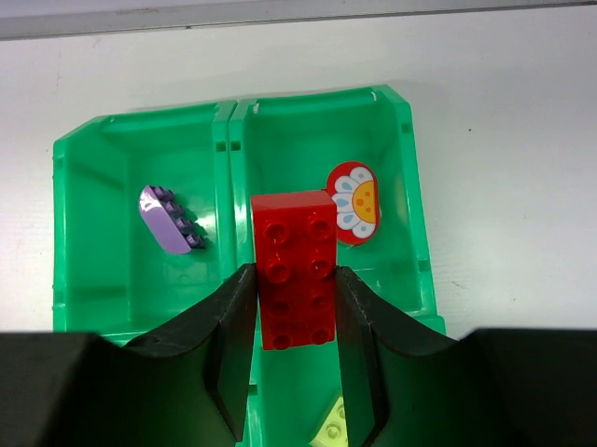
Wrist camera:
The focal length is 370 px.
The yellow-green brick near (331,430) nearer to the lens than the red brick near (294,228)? no
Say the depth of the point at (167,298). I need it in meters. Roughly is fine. around 0.30 m
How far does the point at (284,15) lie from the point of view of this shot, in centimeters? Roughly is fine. around 34 cm
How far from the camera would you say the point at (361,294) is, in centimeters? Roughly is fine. around 11 cm
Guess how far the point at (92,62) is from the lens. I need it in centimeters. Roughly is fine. around 34 cm
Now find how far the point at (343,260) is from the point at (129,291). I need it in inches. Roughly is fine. around 7 in
